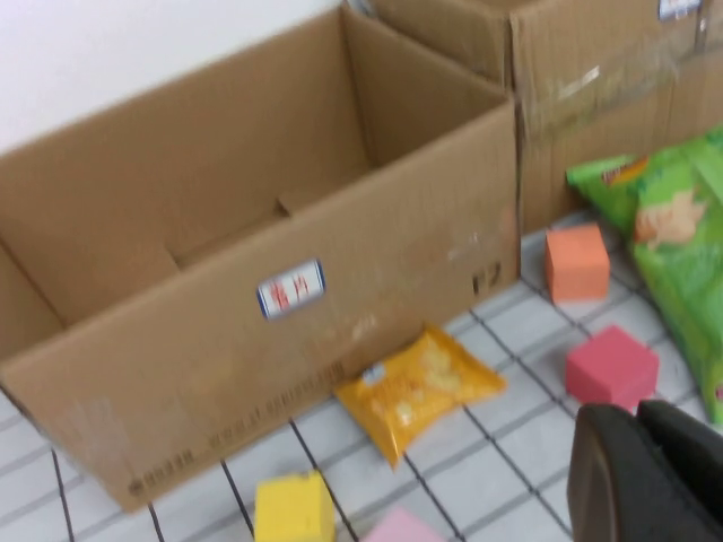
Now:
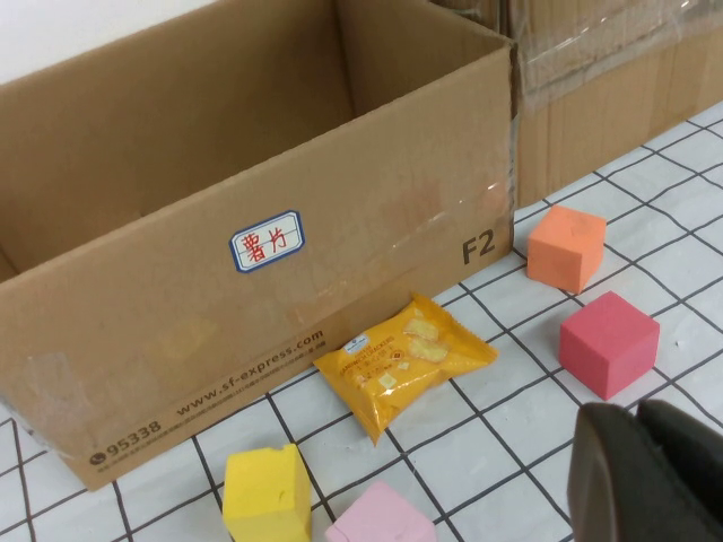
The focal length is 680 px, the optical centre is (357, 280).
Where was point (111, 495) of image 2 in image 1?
[147, 517]
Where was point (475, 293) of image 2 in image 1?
[484, 321]
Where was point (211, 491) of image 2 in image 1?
[242, 515]
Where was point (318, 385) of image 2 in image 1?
[338, 412]
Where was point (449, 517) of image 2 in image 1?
[464, 538]
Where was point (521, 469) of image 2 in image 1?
[530, 491]
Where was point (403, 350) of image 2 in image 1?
[418, 380]
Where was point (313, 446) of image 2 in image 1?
[335, 470]
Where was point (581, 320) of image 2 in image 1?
[586, 352]
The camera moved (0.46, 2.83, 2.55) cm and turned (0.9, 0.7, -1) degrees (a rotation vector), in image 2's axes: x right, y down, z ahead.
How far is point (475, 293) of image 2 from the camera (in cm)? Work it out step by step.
Same point in image 1: (484, 321)
Lens distortion: small
Corrected for the turn = (484, 321) rotated by (-0.9, -0.7, 1) degrees = (475, 334)
Disparity in y = 334 − 293 = 41 px
Pixels from centre = 334 − 280 = 54 px
Depth = (focal length × move down − pixels from centre × move ahead) / disparity = (680 × 2.83 − 54 × 2.55) / 41 = (1924.4 − 137.7) / 41 = 1786.7 / 41 = 43.6 cm
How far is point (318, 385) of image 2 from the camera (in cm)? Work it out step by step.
Same point in image 1: (338, 412)
Lens distortion: small
Corrected for the turn = (338, 412) rotated by (-0.9, -0.7, 1) degrees = (327, 423)
Disparity in y = 423 − 385 = 38 px
Pixels from centre = 423 − 280 = 143 px
Depth = (focal length × move down − pixels from centre × move ahead) / disparity = (680 × 2.83 − 143 × 2.55) / 38 = (1924.4 − 364.65) / 38 = 1559.75 / 38 = 41.0 cm
